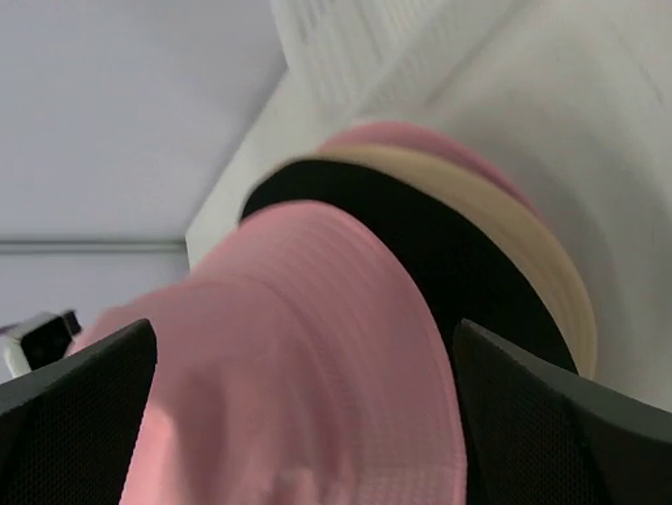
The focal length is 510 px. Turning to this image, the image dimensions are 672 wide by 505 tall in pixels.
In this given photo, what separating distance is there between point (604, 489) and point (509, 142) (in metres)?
0.37

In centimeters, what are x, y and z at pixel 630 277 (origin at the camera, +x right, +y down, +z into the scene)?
(18.5, 1.6, 32.8)

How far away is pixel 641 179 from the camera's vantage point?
324mm

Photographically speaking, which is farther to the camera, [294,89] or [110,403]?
[294,89]

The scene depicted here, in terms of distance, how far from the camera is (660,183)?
31.5 centimetres

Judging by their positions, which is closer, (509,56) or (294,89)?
(509,56)

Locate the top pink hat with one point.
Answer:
(305, 394)

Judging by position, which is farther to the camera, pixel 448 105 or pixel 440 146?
pixel 448 105

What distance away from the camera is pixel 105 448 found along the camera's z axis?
107 mm

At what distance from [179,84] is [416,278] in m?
0.56

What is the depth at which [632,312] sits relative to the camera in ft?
1.08

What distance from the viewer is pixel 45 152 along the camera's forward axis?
2.466 ft

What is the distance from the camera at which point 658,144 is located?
12.46 inches

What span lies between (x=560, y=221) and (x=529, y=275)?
0.13 metres

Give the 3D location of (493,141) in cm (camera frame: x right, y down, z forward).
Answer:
(12.6, -9.0, 42.0)

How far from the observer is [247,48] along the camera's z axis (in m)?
0.67

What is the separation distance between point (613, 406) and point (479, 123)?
14.95 inches

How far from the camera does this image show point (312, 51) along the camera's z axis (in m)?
0.48
